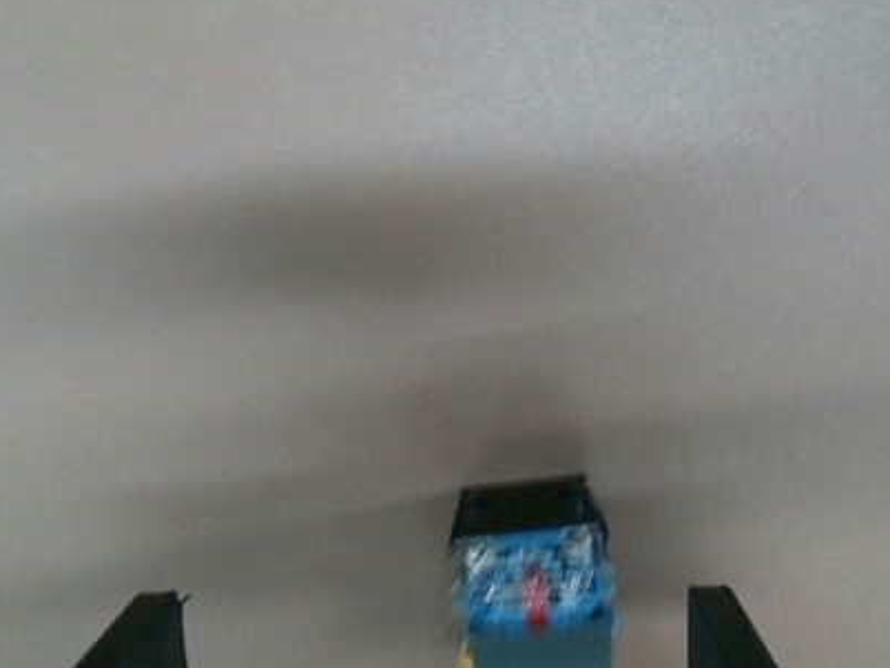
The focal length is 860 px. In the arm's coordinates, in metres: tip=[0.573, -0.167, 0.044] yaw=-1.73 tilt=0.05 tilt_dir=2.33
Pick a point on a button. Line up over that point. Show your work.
Button: pixel (539, 609)
Going straight down, the gripper lands at: (448, 528)
Gap right in the image ≈ 0.020 m
Gap up in the image ≈ -0.013 m
Image right, in the arm's axes = (cos(yaw), sin(yaw)) = (cos(-1.73), sin(-1.73)) = (-0.159, -0.987)
Image up, in the arm's axes = (-sin(yaw), cos(yaw)) = (0.987, -0.159)
Move = gap right * image right + gap up * image up = 0.020 * (-0.159, -0.987) + (-0.013) * (0.987, -0.159) = (-0.016, -0.018) m
New position = tip + move = (0.573, -0.167) + (-0.016, -0.018) = (0.557, -0.185) m
Distance to move = sqrt((-0.016)^2 + (-0.018)^2) = 0.024 m
Lined up before the move (within 0.02 m)? 0.024 >= 0.02, so no
